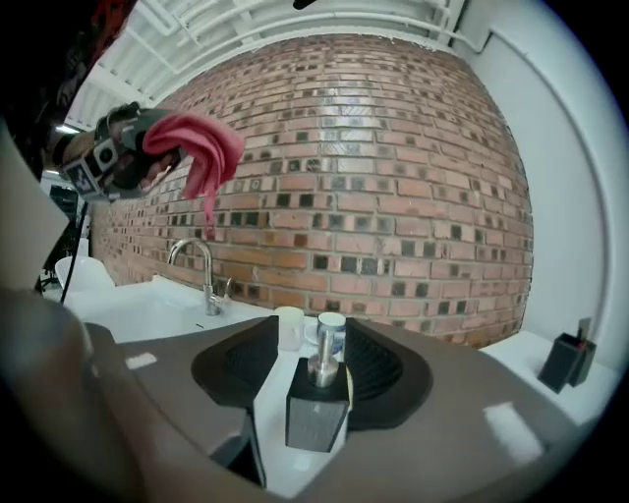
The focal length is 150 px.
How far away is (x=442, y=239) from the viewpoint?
37.8 centimetres

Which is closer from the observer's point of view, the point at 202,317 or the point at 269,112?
the point at 202,317

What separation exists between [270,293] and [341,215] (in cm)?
33.6

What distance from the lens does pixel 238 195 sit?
49.4 cm

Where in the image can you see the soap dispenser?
[316,414]

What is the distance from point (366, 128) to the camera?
1.372ft

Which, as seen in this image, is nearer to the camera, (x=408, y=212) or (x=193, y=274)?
(x=408, y=212)

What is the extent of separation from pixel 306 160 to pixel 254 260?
1.243 feet

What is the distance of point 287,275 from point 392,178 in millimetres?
452

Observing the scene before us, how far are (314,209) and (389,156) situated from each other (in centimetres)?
30.6

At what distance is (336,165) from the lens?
436 millimetres

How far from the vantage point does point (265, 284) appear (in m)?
0.47

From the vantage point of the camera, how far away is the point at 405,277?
399mm

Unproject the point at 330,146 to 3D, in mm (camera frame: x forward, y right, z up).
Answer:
(439, 60, 334)

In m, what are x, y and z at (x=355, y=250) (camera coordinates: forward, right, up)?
(0.426, 0.125, -0.009)

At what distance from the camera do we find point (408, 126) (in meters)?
0.39

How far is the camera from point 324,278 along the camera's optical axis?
0.44m
